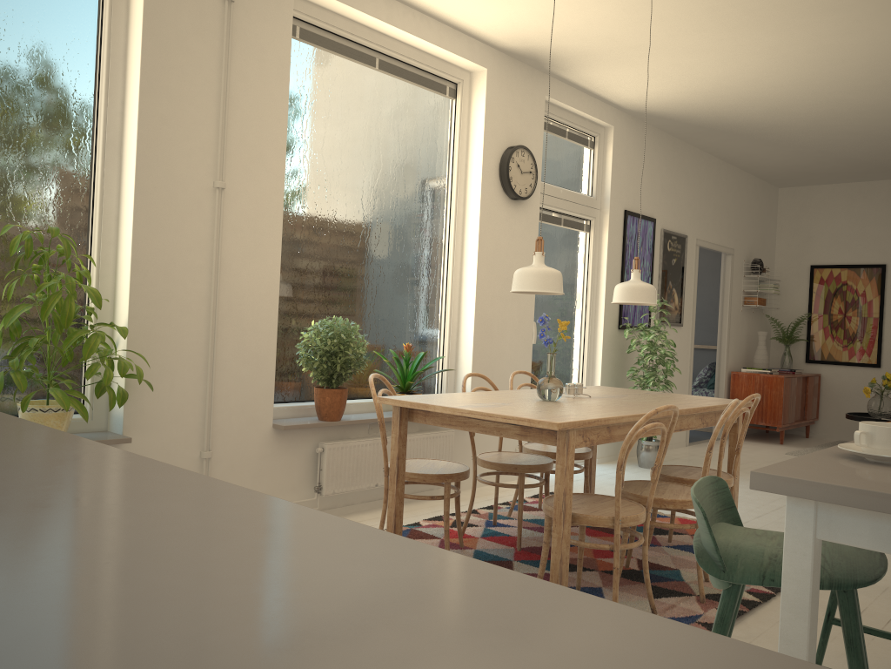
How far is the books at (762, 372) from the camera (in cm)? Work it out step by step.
Endpoints: (741, 371), (779, 372)
Actual size ~ 40.0 cm
Size in pixels = sqrt((779 - 741)**2 + (372 - 371)**2) = 38 px
Focal length ~ 770 px
Distance = focal length * actual size / size in pixels = 770 * 40.0 / 38 = 810.5 cm
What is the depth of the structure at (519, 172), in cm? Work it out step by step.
Endpoints: (519, 145), (519, 199)
Actual size ~ 37.4 cm
Size in pixels = 199 - 145 = 54 px
Distance = focal length * actual size / size in pixels = 770 * 37.4 / 54 = 533.3 cm
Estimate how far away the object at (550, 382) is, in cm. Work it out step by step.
Endpoints: (547, 314), (547, 400)
Actual size ~ 38.3 cm
Size in pixels = 400 - 314 = 86 px
Distance = focal length * actual size / size in pixels = 770 * 38.3 / 86 = 342.9 cm
